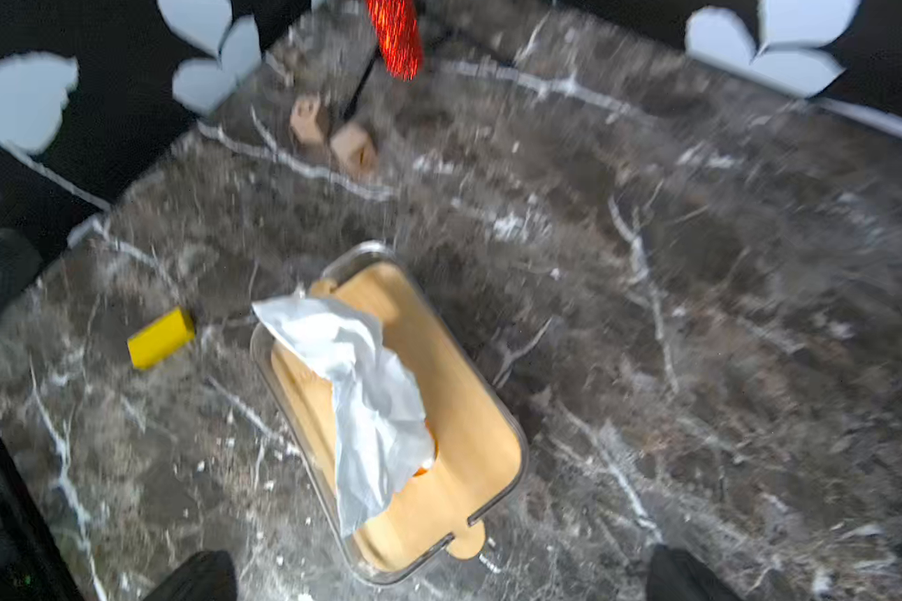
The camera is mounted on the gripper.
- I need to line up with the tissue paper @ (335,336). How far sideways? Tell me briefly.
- 49 mm left, roughly.
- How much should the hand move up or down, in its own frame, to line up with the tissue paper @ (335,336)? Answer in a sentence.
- It's 29 mm down in the gripper's frame.
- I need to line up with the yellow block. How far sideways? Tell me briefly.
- 259 mm left, roughly.
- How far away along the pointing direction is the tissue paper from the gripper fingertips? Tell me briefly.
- Approx. 134 mm.
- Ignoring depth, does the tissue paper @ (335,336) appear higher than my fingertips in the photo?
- Yes.
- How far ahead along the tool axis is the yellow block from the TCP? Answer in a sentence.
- It's 326 mm.
